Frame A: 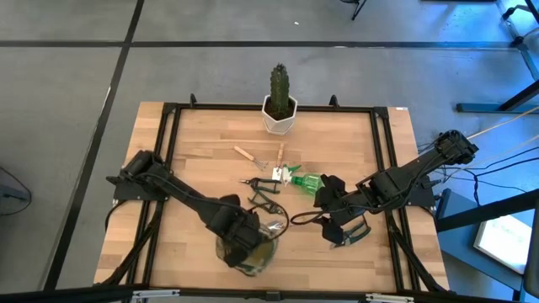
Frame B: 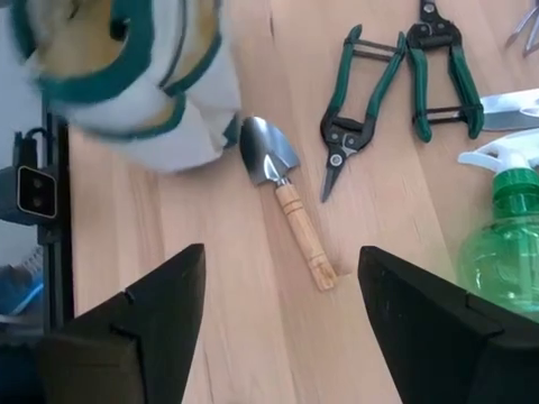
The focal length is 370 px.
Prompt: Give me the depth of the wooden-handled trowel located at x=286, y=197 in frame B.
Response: 0.316 m

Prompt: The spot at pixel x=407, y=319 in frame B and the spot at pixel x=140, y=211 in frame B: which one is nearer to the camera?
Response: The spot at pixel x=407, y=319 in frame B

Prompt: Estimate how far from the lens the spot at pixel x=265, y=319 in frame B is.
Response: 0.304 m

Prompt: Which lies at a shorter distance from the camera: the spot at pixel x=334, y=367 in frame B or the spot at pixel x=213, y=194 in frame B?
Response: The spot at pixel x=334, y=367 in frame B

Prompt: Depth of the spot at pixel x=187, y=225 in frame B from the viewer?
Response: 0.332 m

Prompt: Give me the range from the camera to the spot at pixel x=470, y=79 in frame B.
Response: 0.316 m

